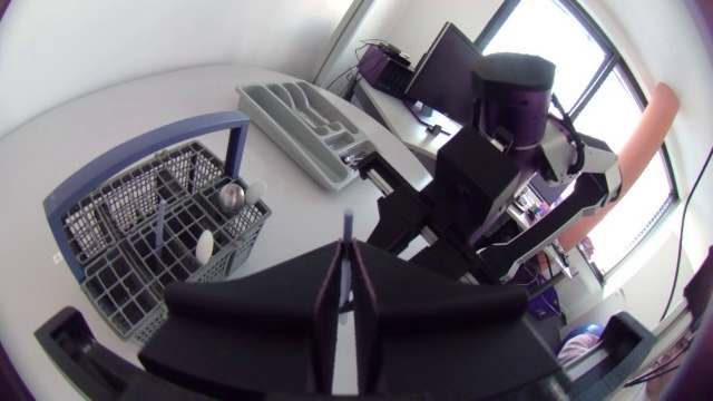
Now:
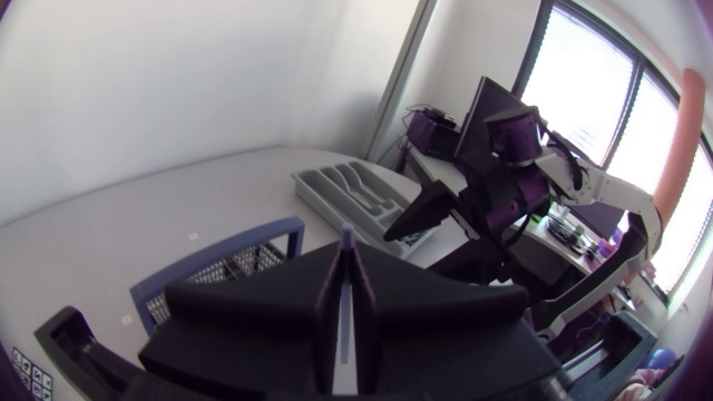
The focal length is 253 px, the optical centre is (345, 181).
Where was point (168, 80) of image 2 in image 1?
out of view
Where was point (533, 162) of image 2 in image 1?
moved
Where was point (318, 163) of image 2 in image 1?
[265, 79]
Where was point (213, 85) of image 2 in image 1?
out of view
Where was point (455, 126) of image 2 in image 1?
[409, 64]
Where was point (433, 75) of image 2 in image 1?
[394, 14]
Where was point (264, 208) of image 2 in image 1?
hidden
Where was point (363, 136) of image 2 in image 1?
[313, 62]
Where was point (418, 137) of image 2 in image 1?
[369, 70]
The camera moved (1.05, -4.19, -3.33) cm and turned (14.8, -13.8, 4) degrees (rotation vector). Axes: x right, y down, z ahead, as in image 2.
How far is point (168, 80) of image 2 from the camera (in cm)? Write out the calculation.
In image 1: out of view, so can't triangulate
Depth ~ 47.4 cm
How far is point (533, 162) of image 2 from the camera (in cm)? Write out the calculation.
In image 1: it moved, so can't triangulate
Depth ~ 22.0 cm
